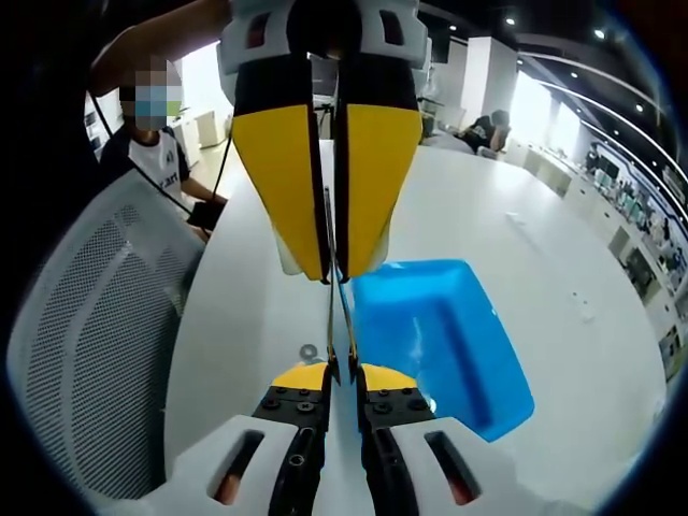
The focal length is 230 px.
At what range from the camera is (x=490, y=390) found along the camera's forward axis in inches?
5.88

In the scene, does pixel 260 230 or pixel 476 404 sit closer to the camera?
pixel 476 404

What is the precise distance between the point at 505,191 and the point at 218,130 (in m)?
4.181

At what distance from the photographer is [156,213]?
20.8cm

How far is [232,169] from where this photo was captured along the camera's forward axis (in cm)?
225.0

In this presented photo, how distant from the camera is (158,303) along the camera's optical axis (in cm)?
19.4

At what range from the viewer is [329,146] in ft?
1.975

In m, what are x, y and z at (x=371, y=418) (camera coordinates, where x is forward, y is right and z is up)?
(0.061, 0.008, -0.051)

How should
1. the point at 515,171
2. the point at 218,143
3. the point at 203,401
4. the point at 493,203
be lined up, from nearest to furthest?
the point at 203,401, the point at 493,203, the point at 515,171, the point at 218,143

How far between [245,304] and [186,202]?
773mm

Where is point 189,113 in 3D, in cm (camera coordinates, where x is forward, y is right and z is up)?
(257.9, -270.0, 257.9)

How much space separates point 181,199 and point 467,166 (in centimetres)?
103.5

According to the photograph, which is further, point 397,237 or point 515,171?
point 515,171

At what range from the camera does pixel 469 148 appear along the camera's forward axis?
65.84 inches

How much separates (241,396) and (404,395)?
0.150 meters

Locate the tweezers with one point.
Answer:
(331, 312)

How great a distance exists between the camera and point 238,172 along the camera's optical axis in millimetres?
2158

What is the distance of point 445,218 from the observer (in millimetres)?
362
